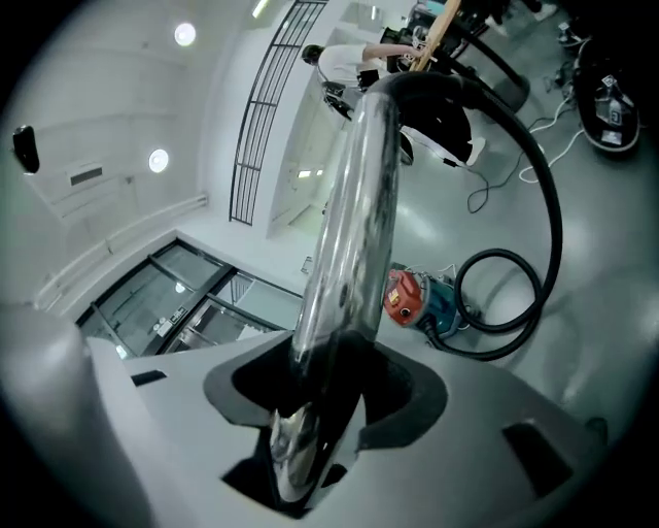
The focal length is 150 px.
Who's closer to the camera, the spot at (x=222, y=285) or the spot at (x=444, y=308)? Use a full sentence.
Of the spot at (x=222, y=285) and the spot at (x=444, y=308), nearest the camera position is the spot at (x=444, y=308).
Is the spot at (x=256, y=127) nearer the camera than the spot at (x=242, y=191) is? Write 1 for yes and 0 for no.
1
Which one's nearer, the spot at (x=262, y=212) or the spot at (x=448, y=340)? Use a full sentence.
Between the spot at (x=262, y=212) and the spot at (x=448, y=340), the one more in the foreground is the spot at (x=448, y=340).
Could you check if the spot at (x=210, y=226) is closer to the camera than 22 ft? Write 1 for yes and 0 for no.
1
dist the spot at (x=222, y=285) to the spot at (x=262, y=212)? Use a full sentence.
Between the spot at (x=222, y=285) and the spot at (x=262, y=212), the distance is 6.9 ft.
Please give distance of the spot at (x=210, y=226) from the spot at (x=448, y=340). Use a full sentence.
The spot at (x=210, y=226) and the spot at (x=448, y=340) sit about 16.7 ft from each other.
